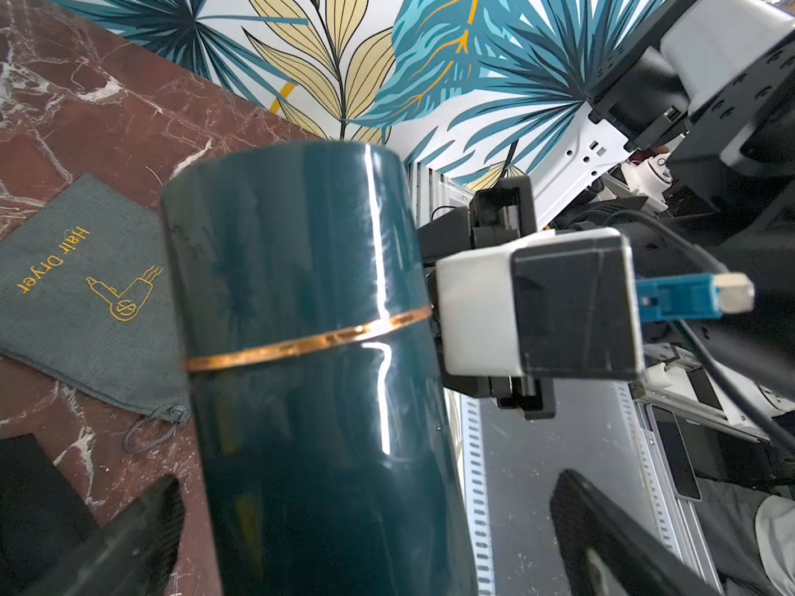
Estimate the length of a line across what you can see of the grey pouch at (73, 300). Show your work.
Physical size ≈ 21.2 cm
Edge pixels: (43, 371), (120, 194)
Apparent size = √((120 - 43)² + (371 - 194)²) = 193 px
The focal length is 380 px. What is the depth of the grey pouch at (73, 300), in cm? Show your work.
Depth = focal length × physical size / apparent size = 380 × 21.2 / 193 = 41.7 cm
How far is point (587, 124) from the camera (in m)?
0.413
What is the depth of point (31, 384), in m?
0.353
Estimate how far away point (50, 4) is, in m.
0.576
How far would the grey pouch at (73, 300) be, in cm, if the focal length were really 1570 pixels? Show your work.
Depth = focal length × physical size / apparent size = 1570 × 21.2 / 193 = 172.5 cm
